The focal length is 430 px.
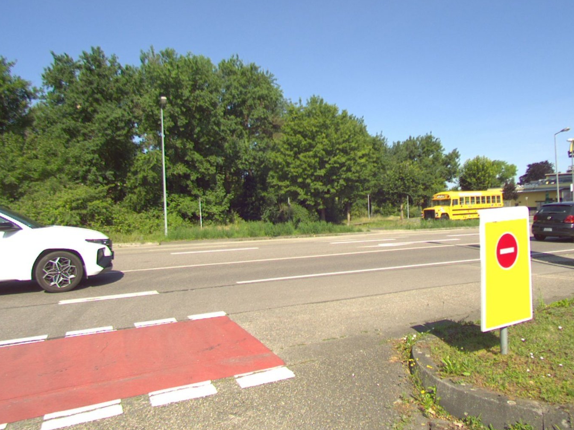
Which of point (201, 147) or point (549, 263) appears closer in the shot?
point (549, 263)

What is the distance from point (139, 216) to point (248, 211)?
1129cm

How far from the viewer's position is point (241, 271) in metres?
8.79

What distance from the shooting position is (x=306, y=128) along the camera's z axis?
29499mm

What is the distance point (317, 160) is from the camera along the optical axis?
1108 inches

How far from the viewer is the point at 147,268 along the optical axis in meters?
9.66

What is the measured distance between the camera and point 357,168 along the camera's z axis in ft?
94.6

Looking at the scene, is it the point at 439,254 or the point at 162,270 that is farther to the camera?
the point at 439,254

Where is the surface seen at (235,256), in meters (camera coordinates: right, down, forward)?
(-1.41, 1.11, 11.80)

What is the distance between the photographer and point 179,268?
9.32 m

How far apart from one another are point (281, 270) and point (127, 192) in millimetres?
27405

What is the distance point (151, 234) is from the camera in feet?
90.0

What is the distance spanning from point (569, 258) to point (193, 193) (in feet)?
90.4

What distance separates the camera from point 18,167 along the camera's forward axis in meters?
28.1

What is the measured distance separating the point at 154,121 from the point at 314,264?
30.6 meters

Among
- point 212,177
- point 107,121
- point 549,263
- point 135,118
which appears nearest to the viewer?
point 549,263

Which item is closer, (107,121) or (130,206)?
(107,121)

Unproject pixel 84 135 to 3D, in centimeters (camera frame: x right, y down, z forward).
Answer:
(-1548, -596, 3313)

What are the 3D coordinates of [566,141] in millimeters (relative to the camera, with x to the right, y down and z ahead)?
(28526, -7283, 42340)

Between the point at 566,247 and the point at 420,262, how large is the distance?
5915 millimetres

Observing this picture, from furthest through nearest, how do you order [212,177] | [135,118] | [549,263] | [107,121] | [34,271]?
[212,177]
[135,118]
[107,121]
[549,263]
[34,271]

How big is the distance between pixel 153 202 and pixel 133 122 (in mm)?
6467

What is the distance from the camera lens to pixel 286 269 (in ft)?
28.7
